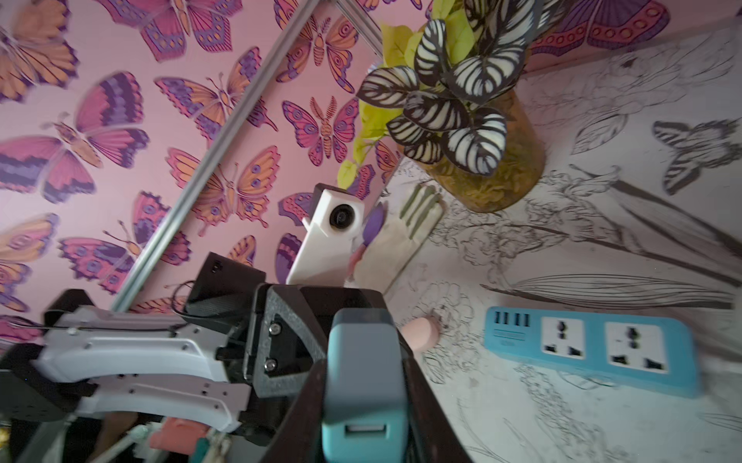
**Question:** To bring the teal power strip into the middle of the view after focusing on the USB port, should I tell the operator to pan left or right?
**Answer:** Right.

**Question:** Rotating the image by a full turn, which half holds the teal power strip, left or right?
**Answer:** Right.

